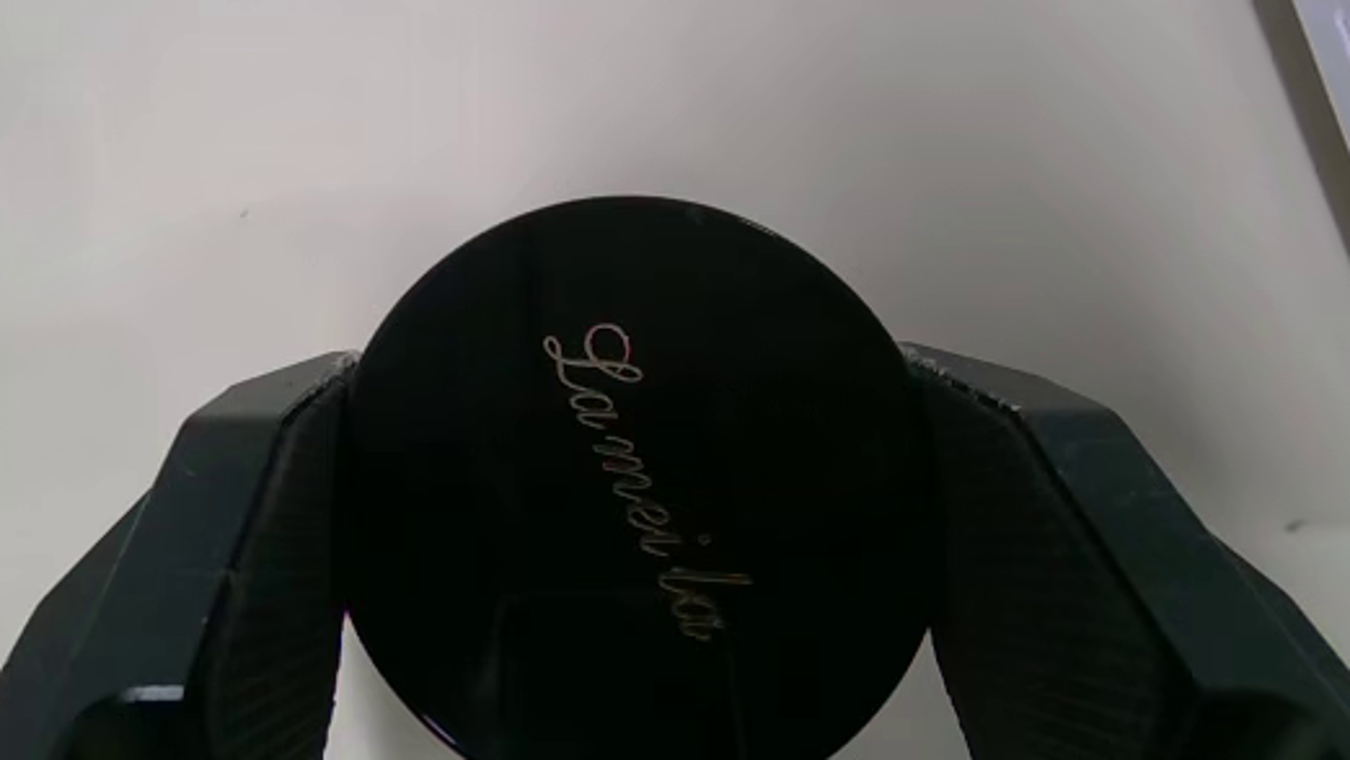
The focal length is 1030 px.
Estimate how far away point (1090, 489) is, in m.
0.062
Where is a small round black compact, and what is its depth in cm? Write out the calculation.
Position in the image: (642, 526)
Edge pixels: (345, 522), (931, 491)
Apparent span = √((931 - 345)² + (522 - 491)²) = 587 px
Real span ≈ 4.6 cm
Depth = focal length · real span / apparent span = 1030 · 4.6 / 587 = 8.1 cm
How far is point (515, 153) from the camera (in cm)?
13.1
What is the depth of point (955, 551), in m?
0.077
